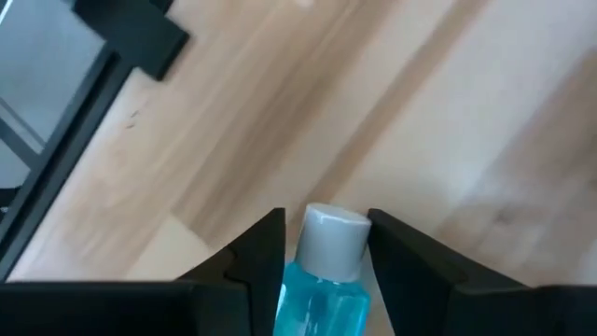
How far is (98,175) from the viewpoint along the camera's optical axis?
140 millimetres

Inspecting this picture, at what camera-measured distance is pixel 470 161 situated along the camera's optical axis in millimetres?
103

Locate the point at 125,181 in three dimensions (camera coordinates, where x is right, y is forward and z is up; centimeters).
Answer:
(-7.9, 13.6, -0.6)

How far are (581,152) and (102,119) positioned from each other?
18.8 cm

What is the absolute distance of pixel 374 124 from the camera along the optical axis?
0.362ft

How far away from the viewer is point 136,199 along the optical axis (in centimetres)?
13.5

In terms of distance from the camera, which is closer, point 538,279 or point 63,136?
point 538,279

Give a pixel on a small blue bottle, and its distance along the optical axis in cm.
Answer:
[326,281], 9.6 cm

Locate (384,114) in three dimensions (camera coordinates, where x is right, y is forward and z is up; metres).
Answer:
(0.031, 0.110, 0.020)

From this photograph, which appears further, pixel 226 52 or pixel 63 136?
pixel 63 136

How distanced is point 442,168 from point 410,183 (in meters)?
0.012

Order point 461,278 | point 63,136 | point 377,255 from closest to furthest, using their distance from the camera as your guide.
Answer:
1. point 461,278
2. point 377,255
3. point 63,136

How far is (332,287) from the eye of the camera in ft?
0.316

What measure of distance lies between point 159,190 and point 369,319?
3.98 inches

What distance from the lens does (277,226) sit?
3.51 inches

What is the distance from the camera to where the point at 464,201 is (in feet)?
0.339

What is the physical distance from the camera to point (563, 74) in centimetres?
9.6

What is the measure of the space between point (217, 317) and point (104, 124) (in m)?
0.130
